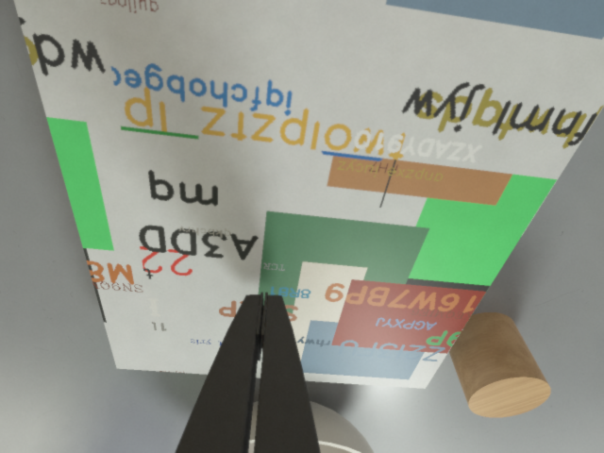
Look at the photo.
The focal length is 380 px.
camera-nearest of the book near (309, 163) and the cylinder near (497, 367): the book
pixel (99, 296) depth: 14.9 centimetres
true distance the cylinder near (497, 367) to pixel (209, 242): 13.3 centimetres
camera depth of pixel (512, 155): 11.3 centimetres
